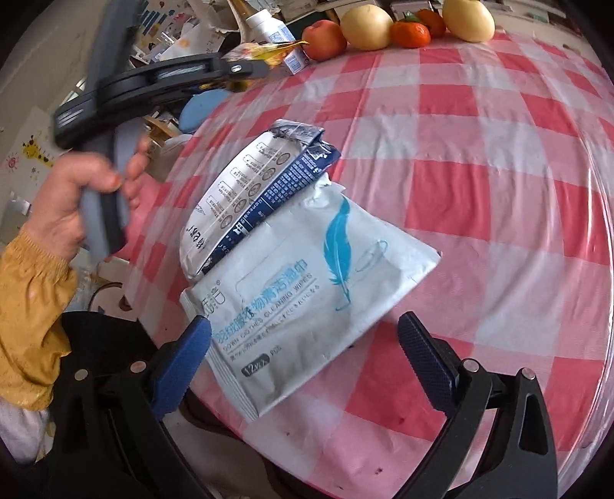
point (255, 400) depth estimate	4.3 inches
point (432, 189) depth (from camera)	5.2 inches
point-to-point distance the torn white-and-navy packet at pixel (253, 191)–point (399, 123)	5.2 inches
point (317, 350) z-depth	4.3 inches
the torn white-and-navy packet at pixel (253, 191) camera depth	5.9 inches
